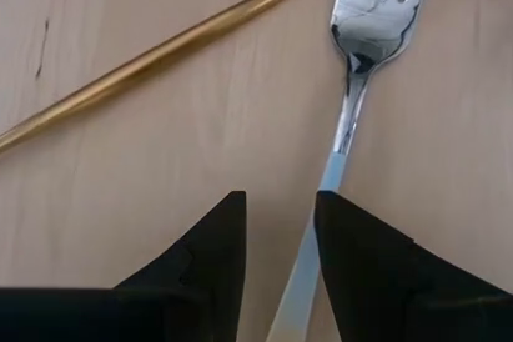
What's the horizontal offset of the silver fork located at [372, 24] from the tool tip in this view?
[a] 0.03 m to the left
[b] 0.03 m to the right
b
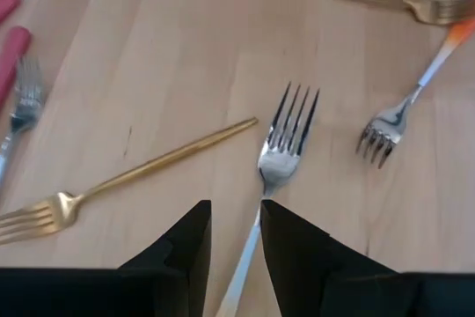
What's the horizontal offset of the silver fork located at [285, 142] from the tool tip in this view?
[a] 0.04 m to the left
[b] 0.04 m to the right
b
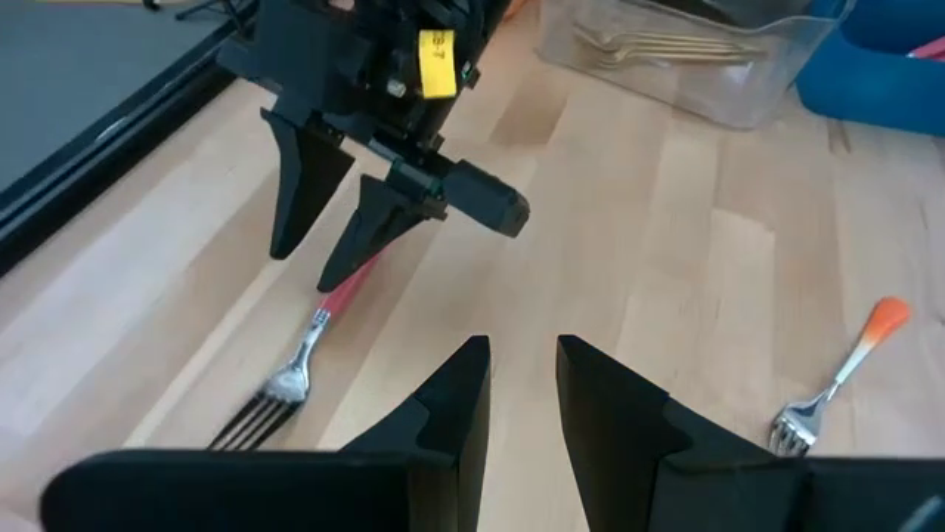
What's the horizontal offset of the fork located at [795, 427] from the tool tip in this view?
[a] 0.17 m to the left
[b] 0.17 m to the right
b
